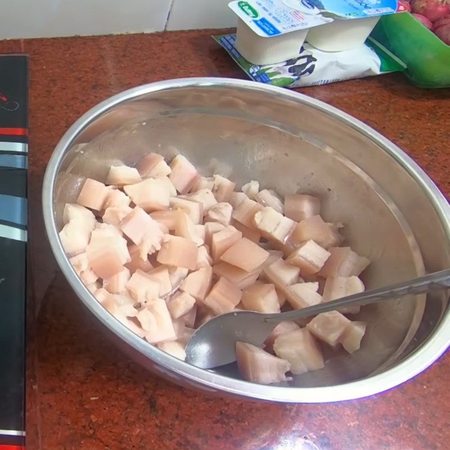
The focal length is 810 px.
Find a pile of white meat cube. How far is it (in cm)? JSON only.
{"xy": [212, 261], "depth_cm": 57.6}
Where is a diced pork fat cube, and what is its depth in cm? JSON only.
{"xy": [260, 365], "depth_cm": 50.4}
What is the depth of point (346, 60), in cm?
73.2
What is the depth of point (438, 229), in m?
0.545
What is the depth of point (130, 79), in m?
0.696
